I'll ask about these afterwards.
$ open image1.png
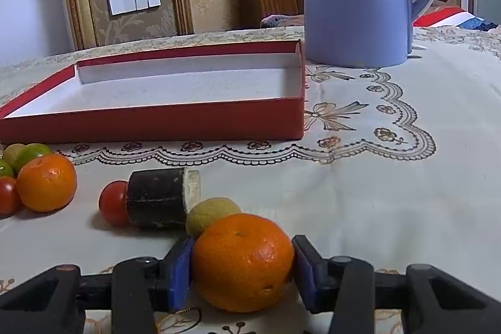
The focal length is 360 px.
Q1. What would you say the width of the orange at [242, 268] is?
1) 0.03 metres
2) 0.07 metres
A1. 1

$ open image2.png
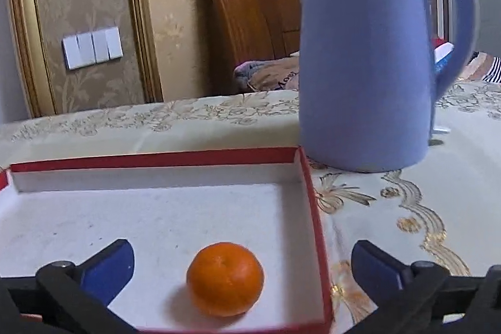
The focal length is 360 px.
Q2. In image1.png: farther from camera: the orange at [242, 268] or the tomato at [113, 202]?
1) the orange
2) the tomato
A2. 2

